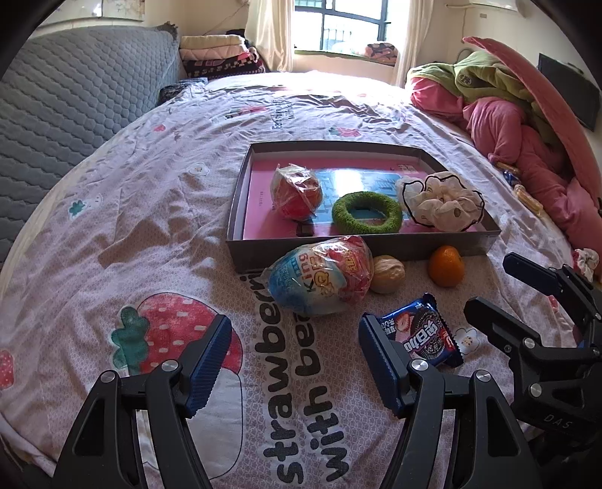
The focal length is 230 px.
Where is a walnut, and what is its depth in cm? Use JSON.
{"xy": [387, 274], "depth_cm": 17.2}
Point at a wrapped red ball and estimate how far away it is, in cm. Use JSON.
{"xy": [297, 193], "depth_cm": 20.1}
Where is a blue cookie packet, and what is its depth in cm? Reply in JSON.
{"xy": [426, 333], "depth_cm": 14.4}
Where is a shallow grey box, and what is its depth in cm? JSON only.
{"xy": [414, 245], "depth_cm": 19.5}
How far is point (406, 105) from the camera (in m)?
0.651
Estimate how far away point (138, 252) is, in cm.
21.9
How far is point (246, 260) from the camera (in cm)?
19.5
